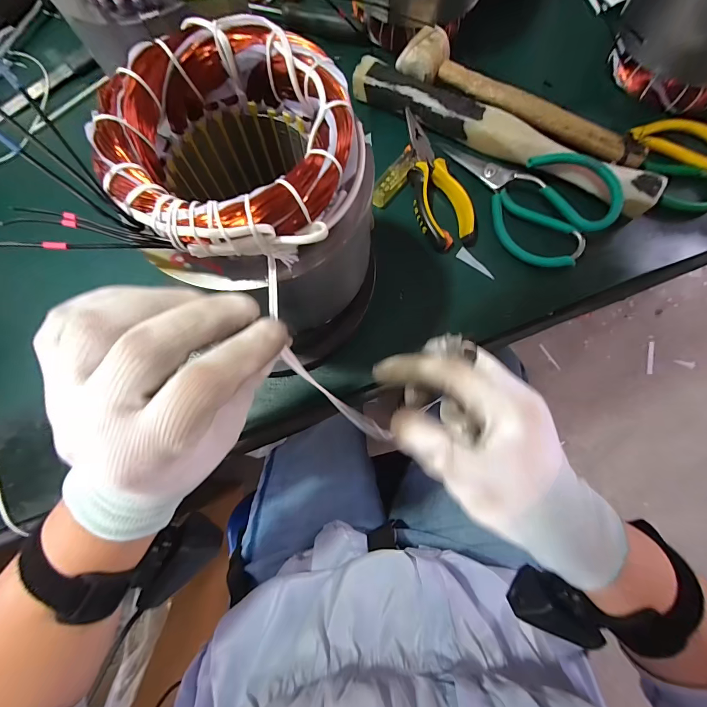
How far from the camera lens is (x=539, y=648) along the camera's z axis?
285 millimetres

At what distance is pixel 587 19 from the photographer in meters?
0.392

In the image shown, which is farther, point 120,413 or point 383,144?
point 383,144

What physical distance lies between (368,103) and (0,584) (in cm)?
50.7

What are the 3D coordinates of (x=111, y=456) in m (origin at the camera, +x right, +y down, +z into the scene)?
(-0.093, 0.039, 0.131)

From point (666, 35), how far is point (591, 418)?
104.7 cm

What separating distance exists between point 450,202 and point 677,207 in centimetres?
23.4

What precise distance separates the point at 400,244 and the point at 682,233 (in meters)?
0.294

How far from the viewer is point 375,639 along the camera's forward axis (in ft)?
0.867

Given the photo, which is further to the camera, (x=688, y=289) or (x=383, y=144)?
(x=688, y=289)

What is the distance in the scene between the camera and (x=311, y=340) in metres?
0.308

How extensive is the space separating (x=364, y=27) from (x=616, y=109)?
0.320 m

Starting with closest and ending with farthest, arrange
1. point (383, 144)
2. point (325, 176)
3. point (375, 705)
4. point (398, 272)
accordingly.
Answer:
point (325, 176), point (375, 705), point (398, 272), point (383, 144)

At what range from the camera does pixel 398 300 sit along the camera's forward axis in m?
0.327

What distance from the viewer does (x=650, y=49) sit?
1.144 ft

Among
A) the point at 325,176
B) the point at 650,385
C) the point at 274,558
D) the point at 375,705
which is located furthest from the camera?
the point at 650,385

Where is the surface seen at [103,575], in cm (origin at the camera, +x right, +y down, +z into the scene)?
(-14.7, 13.0, 19.9)

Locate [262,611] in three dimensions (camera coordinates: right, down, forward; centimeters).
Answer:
(-8.8, 24.9, 32.8)

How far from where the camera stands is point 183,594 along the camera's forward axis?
66.1 centimetres

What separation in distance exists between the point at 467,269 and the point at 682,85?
299 millimetres

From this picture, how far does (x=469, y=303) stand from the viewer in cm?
32.2

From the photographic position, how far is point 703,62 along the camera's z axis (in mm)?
331
